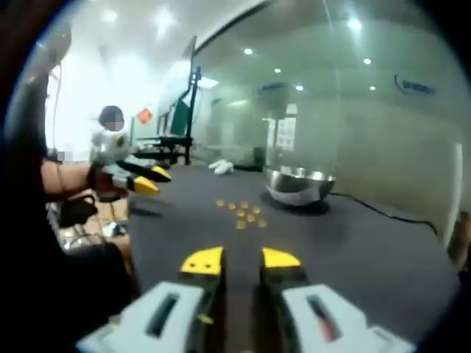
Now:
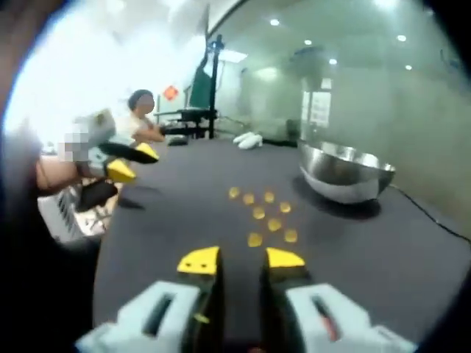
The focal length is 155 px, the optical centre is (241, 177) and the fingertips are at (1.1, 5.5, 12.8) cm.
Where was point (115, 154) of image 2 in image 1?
[135, 172]
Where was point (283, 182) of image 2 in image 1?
[254, 197]
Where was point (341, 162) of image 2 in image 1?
[295, 179]
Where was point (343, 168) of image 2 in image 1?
[296, 182]
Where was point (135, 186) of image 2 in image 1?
[145, 199]
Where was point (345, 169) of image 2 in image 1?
[297, 183]
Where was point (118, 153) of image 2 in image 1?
[136, 171]
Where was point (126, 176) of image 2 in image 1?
[151, 188]
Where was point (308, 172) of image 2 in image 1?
[270, 187]
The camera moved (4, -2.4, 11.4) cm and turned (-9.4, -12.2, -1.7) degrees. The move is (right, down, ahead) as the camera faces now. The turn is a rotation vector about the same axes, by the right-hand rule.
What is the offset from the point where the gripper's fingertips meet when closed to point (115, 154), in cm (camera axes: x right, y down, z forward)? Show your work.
In image 1: (135, 172)
Lens distortion: too large to triangulate
Depth ≈ 20.0 cm
Right of the camera ≈ -21.8 cm
Down from the camera ≈ -4.0 cm
Offset = (right, down, depth) - fingertips = (-21.8, -4.0, 20.0) - (1.1, 5.5, 12.8) = (-22.9, -9.5, 7.2) cm
Would closing now pinch that exact spot? no
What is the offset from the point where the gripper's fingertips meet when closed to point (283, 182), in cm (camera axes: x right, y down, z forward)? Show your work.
In image 1: (254, 197)
Lens distortion: too large to triangulate
Depth ≈ 31.6 cm
Right of the camera ≈ 8.8 cm
Down from the camera ≈ 1.0 cm
Offset = (right, down, depth) - fingertips = (8.8, 1.0, 31.6) - (1.1, 5.5, 12.8) = (7.7, -4.5, 18.8) cm
Would closing now pinch that exact spot? no
